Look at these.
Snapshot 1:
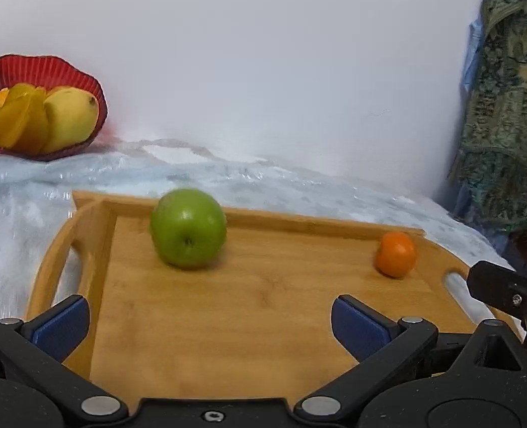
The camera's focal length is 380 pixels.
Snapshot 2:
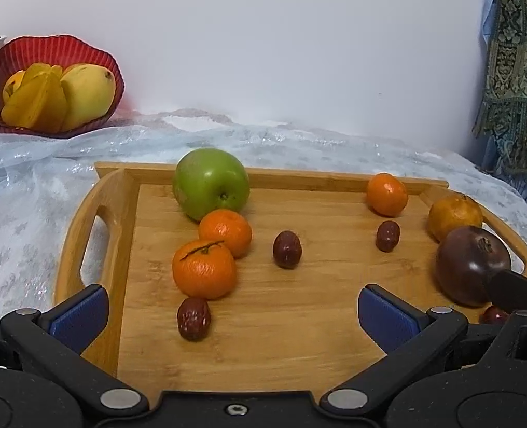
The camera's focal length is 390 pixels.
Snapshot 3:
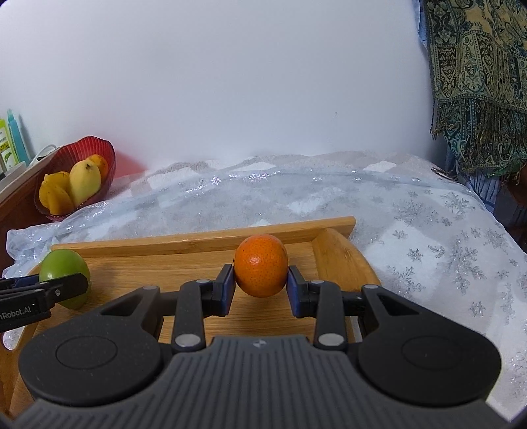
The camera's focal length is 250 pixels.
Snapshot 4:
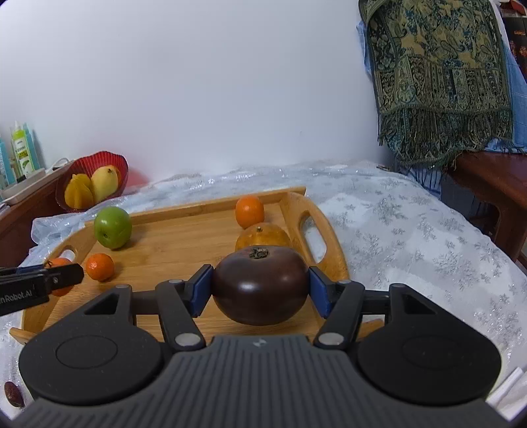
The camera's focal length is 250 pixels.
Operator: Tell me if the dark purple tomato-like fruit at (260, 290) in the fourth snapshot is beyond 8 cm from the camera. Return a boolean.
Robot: True
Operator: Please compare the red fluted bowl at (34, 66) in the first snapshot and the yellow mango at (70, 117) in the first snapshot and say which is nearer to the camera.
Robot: The yellow mango
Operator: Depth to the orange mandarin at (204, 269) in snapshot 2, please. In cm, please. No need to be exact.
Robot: 22 cm
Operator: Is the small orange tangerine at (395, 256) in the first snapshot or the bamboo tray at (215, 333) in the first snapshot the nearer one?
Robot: The bamboo tray
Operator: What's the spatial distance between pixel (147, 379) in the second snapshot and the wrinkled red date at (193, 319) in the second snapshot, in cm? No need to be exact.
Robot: 4 cm
